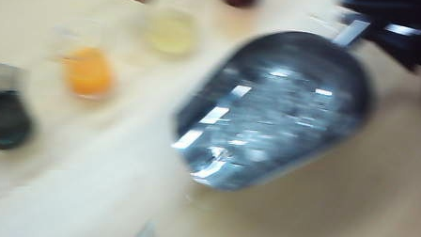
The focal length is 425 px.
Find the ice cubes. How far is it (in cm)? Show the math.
Position in the image: (268, 111)
Endpoints: (187, 158), (331, 88)
Apparent span = sqrt((331 - 187)^2 + (158 - 88)^2) = 160 px
Physical span ≈ 12.9 cm
Depth = focal length * physical span / apparent span = 425 * 12.9 / 160 = 34.3 cm
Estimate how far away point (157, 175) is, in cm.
37.9
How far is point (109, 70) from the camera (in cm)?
43.6
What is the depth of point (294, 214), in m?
0.351
